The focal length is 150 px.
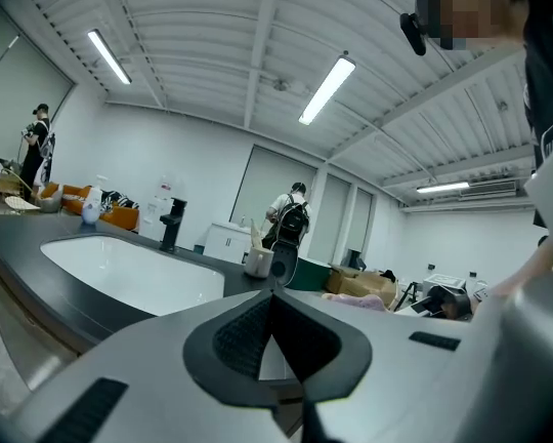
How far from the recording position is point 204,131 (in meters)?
2.799

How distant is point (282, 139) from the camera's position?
9.898 feet

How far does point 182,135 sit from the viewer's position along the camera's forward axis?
2.671 meters

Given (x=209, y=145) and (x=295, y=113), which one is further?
(x=209, y=145)

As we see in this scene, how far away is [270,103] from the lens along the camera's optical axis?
223.9 cm

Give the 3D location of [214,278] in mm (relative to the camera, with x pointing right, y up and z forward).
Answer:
(-182, -171, 425)

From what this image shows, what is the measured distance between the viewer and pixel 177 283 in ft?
1.069

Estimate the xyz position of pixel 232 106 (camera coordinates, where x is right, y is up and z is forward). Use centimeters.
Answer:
(-83.3, 224.5, 247.7)

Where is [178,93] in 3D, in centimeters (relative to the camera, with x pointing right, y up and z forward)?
(-196.4, 257.3, 219.0)

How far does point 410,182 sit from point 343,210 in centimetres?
175.6

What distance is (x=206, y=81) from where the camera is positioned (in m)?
1.878

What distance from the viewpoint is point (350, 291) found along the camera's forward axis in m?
2.349

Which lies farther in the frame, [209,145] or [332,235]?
[332,235]

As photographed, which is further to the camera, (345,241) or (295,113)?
(345,241)

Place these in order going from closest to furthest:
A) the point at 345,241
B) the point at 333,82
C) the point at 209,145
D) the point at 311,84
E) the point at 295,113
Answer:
the point at 333,82 → the point at 311,84 → the point at 295,113 → the point at 209,145 → the point at 345,241

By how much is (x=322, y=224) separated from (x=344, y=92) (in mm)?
2722

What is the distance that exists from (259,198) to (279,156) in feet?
3.518

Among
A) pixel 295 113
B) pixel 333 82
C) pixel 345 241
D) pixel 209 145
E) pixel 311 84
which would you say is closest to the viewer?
pixel 333 82

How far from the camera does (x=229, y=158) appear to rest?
298.7 cm

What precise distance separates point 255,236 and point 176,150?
3291 mm

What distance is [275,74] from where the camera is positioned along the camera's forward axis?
1505 mm

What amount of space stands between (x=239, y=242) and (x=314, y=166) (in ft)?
7.998

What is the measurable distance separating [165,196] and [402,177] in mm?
5128
